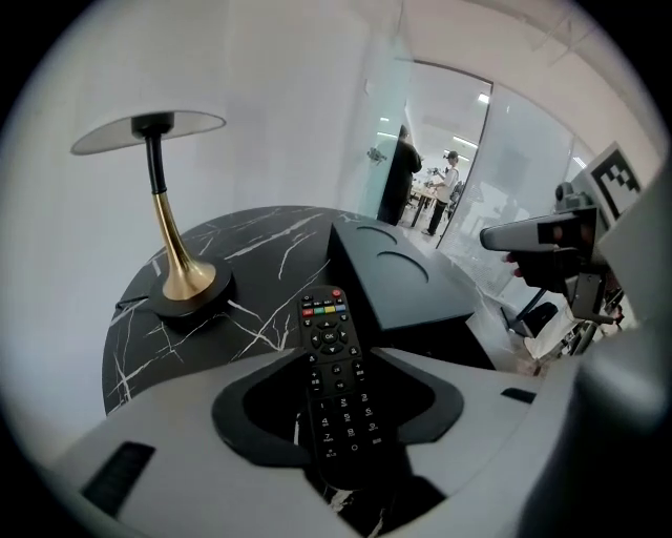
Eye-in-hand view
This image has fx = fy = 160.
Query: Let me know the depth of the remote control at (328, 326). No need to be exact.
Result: approximately 11 cm
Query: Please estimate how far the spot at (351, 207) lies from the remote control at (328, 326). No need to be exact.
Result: approximately 121 cm
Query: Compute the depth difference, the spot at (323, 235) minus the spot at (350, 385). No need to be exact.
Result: approximately 31 cm
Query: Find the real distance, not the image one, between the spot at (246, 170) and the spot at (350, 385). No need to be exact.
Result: approximately 58 cm
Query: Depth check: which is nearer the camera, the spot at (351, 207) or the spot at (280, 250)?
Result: the spot at (280, 250)
